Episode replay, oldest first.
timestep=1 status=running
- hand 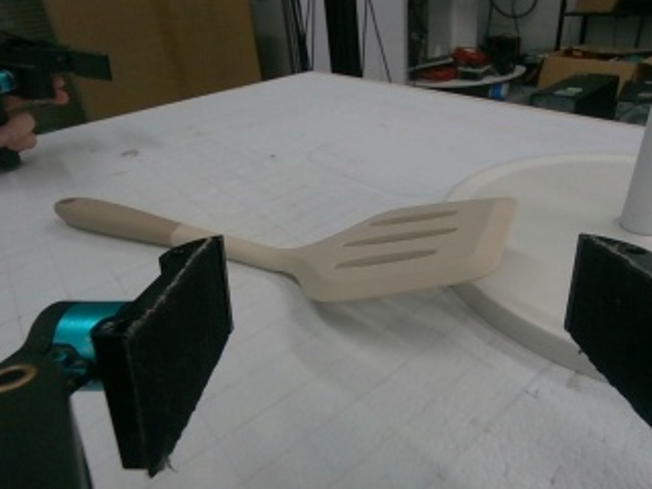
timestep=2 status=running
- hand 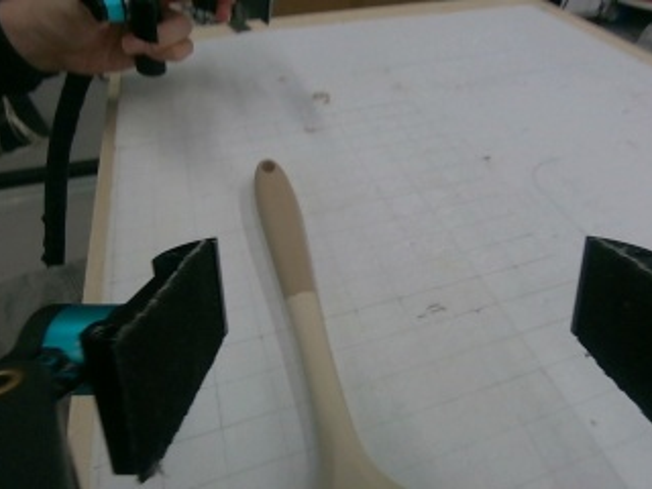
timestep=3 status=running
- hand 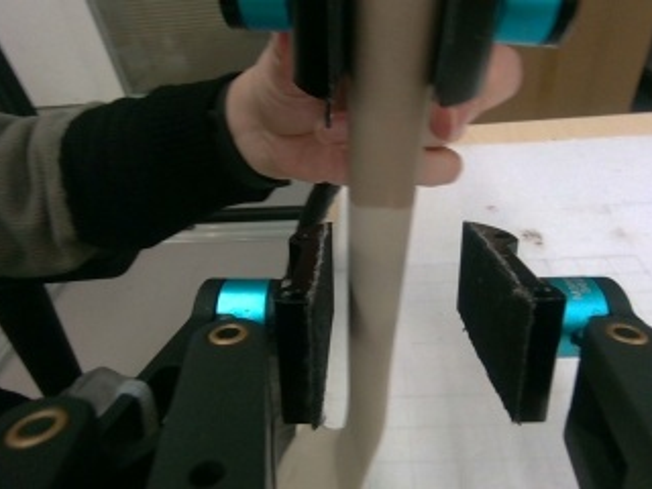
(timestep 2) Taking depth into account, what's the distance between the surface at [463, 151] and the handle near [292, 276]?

approximately 0.175 meters

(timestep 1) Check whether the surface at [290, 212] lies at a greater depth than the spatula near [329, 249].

yes

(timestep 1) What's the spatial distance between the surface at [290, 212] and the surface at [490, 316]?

approximately 0.156 meters

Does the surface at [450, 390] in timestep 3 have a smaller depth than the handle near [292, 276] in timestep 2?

no

